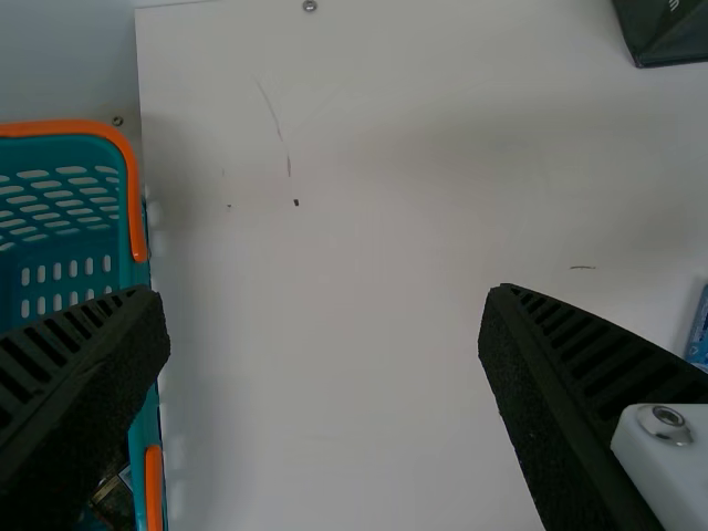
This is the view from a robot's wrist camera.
Quick one: depth of the spot at pixel <143, 278>? Tell me briefly. 31.9 cm, roughly.
Determine whether the spot at pixel <343, 114> is positioned at a distance of less than 20 cm from the camera. True or false? false
Are the camera and the spot at pixel <513, 314> separated by more than 7 cm? True or false? true
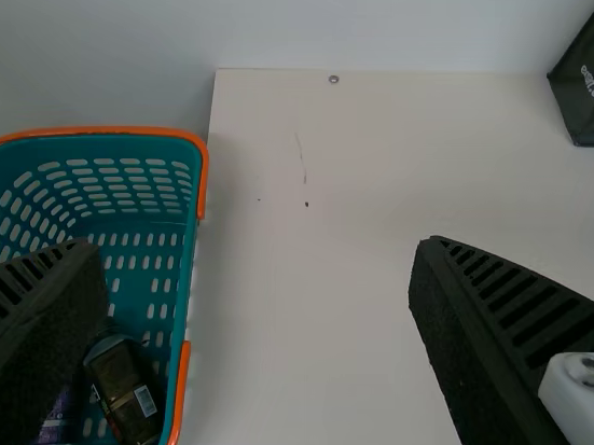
Quick one: depth of the spot at pixel <94, 3>? Tell me briefly. 51.0 cm, roughly.
Determine whether the spot at pixel <592, 189> is positioned at a distance of less than 40 cm from the camera. True or false? false
Are the camera and the spot at pixel <1, 73> separated by more than 42 cm? True or false? true
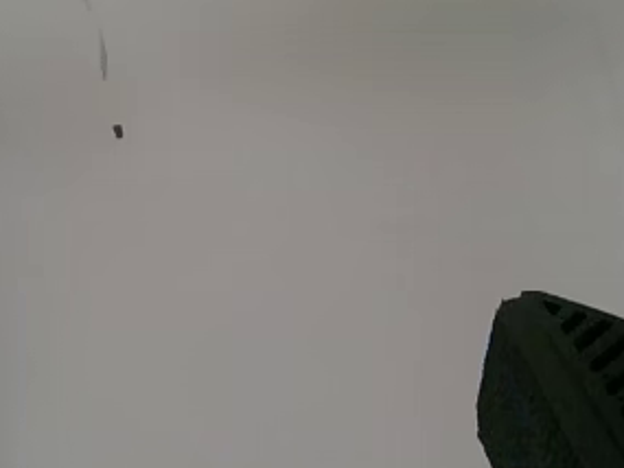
Quick one: depth of the spot at pixel <515, 62>? Tell me briefly. 40.6 cm, roughly.
Determine whether the spot at pixel <79, 394> is positioned at a distance of less than 10 cm from the camera. True or false? false
Are the camera and the spot at pixel <209, 53> separated by more than 50 cm? True or false? false
